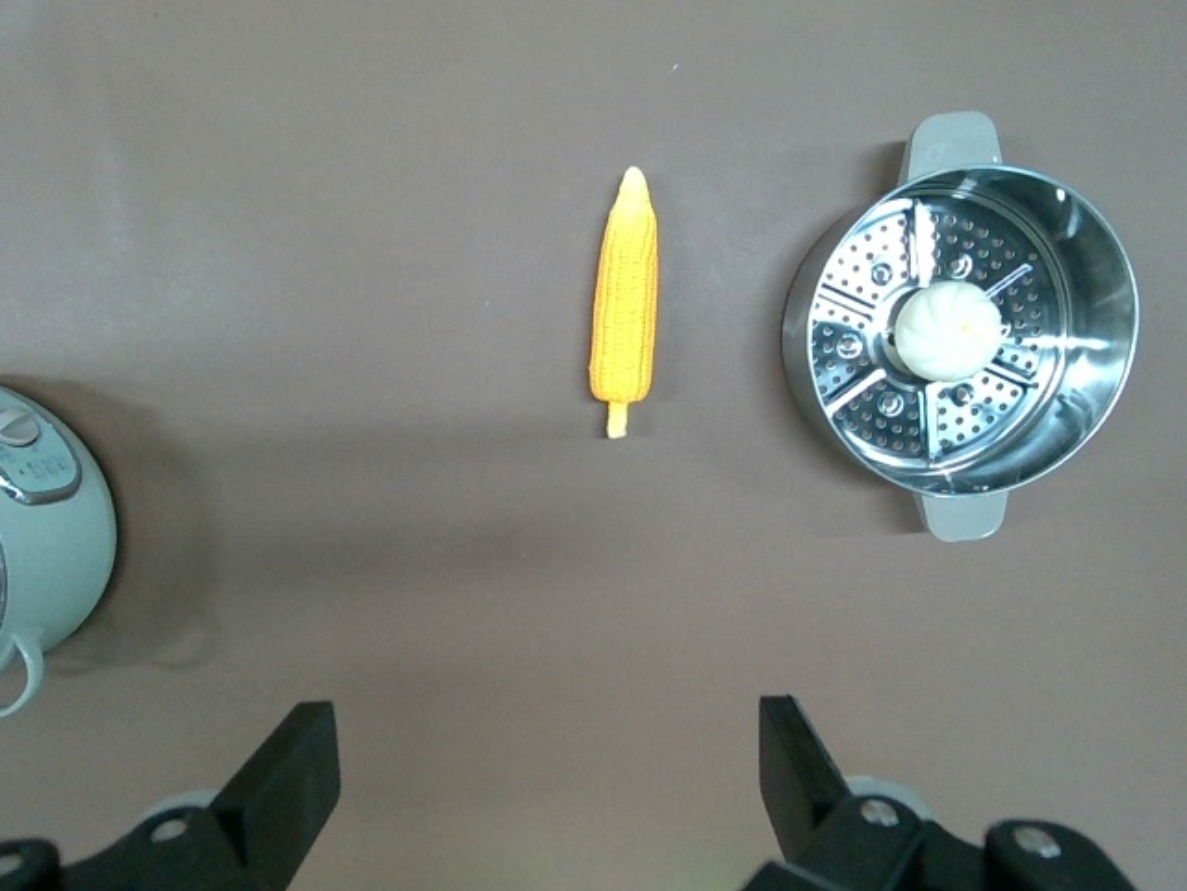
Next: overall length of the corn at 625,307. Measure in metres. 0.209 m
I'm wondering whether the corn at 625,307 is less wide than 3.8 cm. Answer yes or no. no
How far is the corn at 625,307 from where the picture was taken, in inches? 21.5 in
